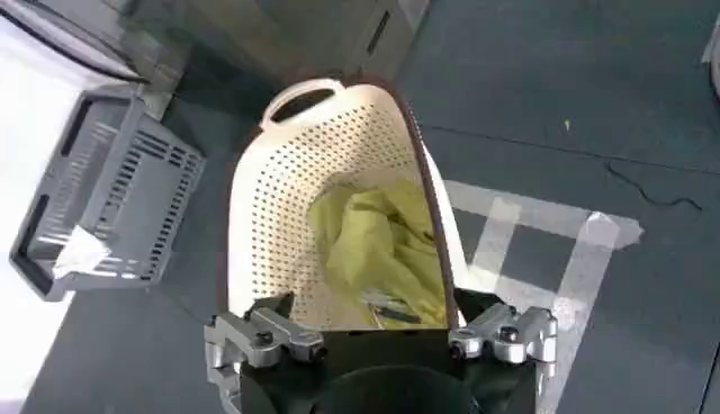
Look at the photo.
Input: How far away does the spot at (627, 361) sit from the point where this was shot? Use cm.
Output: 36.7 cm
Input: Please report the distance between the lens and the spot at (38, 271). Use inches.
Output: 24.2 in
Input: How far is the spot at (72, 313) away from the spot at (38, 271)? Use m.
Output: 0.311 m
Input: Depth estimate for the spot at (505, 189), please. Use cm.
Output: 47.5 cm
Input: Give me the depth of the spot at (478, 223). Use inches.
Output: 19.0 in
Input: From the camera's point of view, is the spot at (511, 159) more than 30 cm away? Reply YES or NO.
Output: YES
